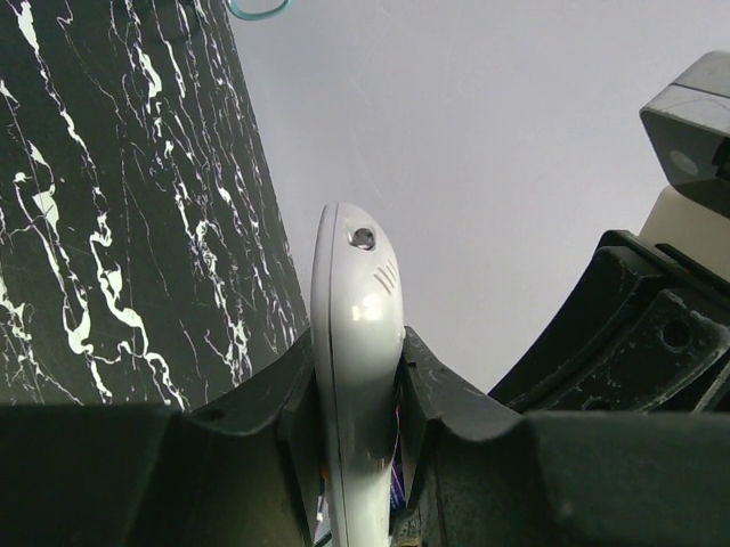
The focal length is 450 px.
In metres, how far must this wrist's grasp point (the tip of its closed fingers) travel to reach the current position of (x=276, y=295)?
0.461

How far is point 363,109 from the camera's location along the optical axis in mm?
677

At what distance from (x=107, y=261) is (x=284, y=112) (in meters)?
0.466

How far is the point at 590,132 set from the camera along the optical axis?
666 mm

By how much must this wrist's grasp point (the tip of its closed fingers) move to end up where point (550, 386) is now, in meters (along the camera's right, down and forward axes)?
(0.065, 0.018, 0.002)

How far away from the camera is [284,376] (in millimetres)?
95

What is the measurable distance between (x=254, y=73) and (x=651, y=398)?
672mm

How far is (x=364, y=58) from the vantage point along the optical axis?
2.155 ft

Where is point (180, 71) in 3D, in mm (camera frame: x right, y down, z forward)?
(-184, -205, 436)

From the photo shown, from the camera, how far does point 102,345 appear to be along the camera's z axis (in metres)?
0.270

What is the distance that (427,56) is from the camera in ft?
2.136

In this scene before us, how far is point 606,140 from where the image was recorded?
0.668 m

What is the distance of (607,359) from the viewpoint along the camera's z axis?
139mm

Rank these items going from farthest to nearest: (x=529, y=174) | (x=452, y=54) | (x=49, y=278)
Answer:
1. (x=529, y=174)
2. (x=452, y=54)
3. (x=49, y=278)

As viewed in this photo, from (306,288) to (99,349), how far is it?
460 millimetres

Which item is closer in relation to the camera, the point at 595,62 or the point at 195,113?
the point at 195,113

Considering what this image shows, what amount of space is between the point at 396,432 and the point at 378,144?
627 millimetres

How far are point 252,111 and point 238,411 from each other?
2.066 feet

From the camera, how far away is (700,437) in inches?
1.29

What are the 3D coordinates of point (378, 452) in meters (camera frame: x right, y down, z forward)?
(0.003, 0.042, 0.107)

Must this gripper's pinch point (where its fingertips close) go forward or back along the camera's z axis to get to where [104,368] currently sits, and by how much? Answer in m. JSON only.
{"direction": "forward", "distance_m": 0.119}

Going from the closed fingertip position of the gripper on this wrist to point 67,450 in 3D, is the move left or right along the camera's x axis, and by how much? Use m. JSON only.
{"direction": "left", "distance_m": 0.020}

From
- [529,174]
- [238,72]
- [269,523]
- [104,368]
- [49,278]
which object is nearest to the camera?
[269,523]

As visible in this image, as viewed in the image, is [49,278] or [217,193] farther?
[217,193]

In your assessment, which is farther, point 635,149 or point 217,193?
point 635,149

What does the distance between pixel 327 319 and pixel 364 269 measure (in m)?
0.014

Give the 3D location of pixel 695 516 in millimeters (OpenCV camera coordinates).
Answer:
(22, 16, 29)
